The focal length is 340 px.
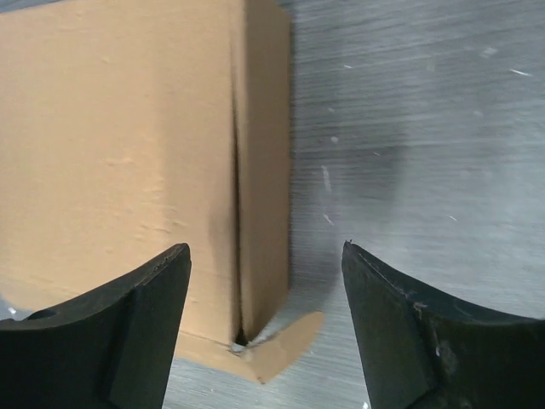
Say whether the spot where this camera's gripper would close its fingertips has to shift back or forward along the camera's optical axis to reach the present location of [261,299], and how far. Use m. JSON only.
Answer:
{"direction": "forward", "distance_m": 0.042}

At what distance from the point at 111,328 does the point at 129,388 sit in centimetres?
2.1

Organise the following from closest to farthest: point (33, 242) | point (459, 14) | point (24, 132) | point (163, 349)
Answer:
1. point (163, 349)
2. point (459, 14)
3. point (24, 132)
4. point (33, 242)

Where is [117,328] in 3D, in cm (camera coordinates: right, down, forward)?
(-3.6, 2.9, 8.1)

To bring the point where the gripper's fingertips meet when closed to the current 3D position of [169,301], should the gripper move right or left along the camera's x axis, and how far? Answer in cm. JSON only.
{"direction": "left", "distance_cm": 3.3}

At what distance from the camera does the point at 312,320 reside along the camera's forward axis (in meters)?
0.231

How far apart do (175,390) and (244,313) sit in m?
0.204

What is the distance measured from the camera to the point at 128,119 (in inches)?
7.05

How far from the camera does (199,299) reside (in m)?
0.182

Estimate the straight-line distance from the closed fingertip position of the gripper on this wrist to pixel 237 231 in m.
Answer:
0.023

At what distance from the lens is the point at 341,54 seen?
189 mm

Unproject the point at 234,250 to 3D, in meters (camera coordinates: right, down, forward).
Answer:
(-0.017, 0.021, 0.169)

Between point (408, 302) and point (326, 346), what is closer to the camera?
point (408, 302)

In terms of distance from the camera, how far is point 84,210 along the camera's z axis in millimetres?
209

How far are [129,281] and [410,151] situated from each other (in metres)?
0.160

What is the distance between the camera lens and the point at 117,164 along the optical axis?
0.620ft

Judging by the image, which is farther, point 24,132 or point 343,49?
point 24,132

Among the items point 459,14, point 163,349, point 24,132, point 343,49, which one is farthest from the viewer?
point 24,132

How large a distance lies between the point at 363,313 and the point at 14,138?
246 millimetres

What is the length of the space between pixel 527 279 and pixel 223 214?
0.553ft

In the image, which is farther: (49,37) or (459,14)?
(49,37)

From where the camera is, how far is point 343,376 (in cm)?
24.3

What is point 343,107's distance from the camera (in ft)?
0.645

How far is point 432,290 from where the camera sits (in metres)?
0.091

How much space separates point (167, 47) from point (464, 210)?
178mm

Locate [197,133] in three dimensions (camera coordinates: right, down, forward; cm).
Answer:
(-3.4, -3.7, 16.3)

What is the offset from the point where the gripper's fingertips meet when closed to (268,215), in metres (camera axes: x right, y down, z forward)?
(0.003, -0.014, 0.043)
